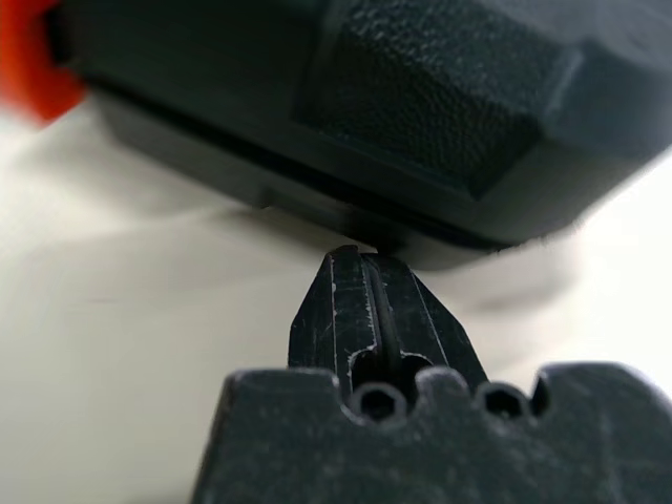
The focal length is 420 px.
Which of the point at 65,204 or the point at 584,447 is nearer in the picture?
the point at 584,447

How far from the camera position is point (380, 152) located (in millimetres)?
64

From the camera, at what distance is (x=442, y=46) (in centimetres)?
5.4

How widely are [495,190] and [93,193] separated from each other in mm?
89

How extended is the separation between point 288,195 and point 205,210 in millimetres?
30

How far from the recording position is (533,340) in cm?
10.6

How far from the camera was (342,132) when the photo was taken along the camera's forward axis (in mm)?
63

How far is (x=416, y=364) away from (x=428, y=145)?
0.032m

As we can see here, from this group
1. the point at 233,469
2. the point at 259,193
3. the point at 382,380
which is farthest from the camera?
the point at 259,193

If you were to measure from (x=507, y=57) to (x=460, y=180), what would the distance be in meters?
0.018

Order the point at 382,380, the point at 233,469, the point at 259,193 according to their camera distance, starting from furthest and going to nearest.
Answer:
the point at 259,193 > the point at 382,380 > the point at 233,469

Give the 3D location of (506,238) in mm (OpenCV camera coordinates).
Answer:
(32, -2, 76)

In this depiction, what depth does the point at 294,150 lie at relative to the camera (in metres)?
0.068

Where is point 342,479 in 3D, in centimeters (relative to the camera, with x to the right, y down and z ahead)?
(0.1, 2.4, 4.2)

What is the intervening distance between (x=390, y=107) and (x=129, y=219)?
0.231 ft

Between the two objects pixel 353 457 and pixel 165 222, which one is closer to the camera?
pixel 353 457

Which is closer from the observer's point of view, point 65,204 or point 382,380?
point 382,380

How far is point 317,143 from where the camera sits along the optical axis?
6.5cm

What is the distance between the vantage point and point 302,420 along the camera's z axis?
48 mm

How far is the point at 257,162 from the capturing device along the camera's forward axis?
0.072 meters

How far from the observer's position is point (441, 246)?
76mm

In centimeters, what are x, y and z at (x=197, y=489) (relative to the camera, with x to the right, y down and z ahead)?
(-1.4, 2.4, 4.1)
